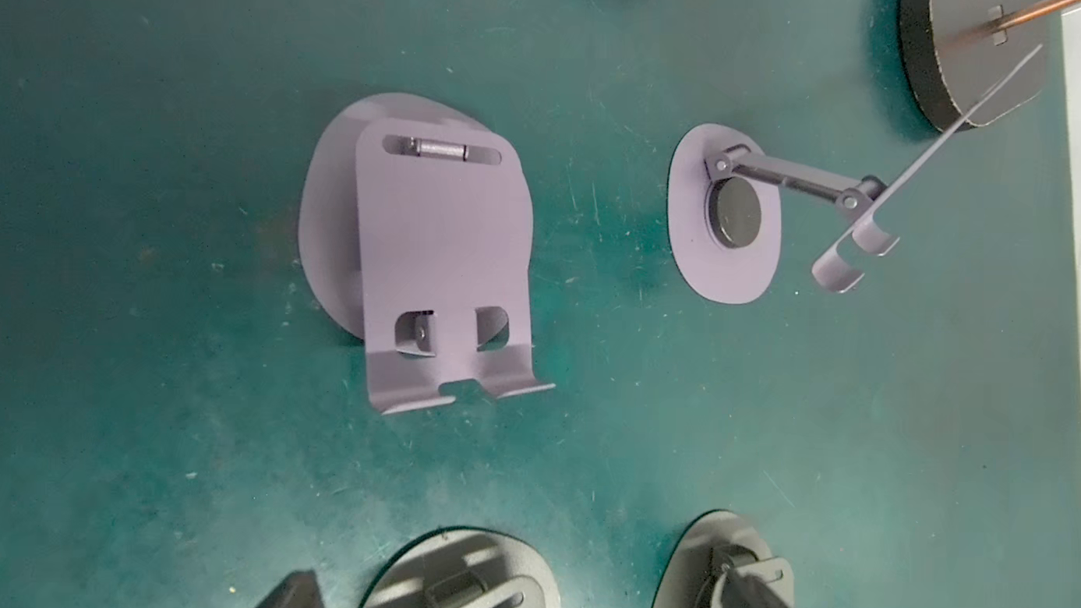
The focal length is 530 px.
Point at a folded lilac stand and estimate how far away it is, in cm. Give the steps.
Location: (436, 255)
Edges: (302, 266), (532, 232)
Apparent size = √((532 − 302)² + (266 − 232)²) = 232 px
Physical size ≈ 7.7 cm
Distance from the camera = focal length × physical size ÷ apparent size = 530 × 7.7 ÷ 232 = 17.6 cm
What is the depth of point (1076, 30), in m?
0.543
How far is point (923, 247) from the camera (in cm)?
36.2
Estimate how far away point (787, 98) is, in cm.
29.0
